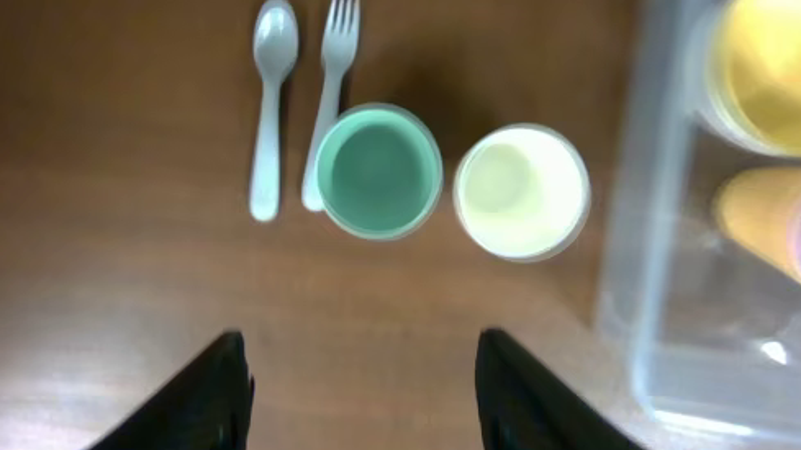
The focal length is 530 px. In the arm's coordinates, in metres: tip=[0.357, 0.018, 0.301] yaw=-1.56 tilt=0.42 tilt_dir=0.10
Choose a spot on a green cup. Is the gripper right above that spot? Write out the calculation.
Green cup: at (379, 164)
Going straight down, the gripper lands at: (381, 208)
Error right in the image: about -0.002 m
Error up in the image: about 0.027 m
Image right, in the arm's axes = (cos(yaw), sin(yaw)) = (cos(-1.56), sin(-1.56)) = (0.011, -1.000)
Image up, in the arm's axes = (-sin(yaw), cos(yaw)) = (1.000, 0.011)
Move = error right * image right + error up * image up = -0.002 * (0.011, -1.000) + 0.027 * (1.000, 0.011) = (0.027, 0.002) m
Goal = tip + move = (0.357, 0.018) + (0.027, 0.002) = (0.384, 0.020) m
Length of the move = sqrt(0.027^2 + 0.002^2) = 0.027 m
Lined up (within 0.02 m)? 0.027 >= 0.02, so no
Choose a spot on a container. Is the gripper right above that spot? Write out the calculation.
Container: at (757, 360)
Going straight down, the gripper lands at: (381, 208)
Error right in the image: about 0.293 m
Error up in the image: about -0.122 m
Image right, in the arm's axes = (cos(yaw), sin(yaw)) = (cos(-1.56), sin(-1.56)) = (0.011, -1.000)
Image up, in the arm's axes = (-sin(yaw), cos(yaw)) = (1.000, 0.011)
Move = error right * image right + error up * image up = 0.293 * (0.011, -1.000) + (-0.122) * (1.000, 0.011) = (-0.119, -0.294) m
Goal = tip + move = (0.357, 0.018) + (-0.119, -0.294) = (0.238, -0.276) m
Length of the move = sqrt((-0.119)^2 + (-0.294)^2) = 0.317 m
Lined up (within 0.02 m)? 0.317 >= 0.02, so no
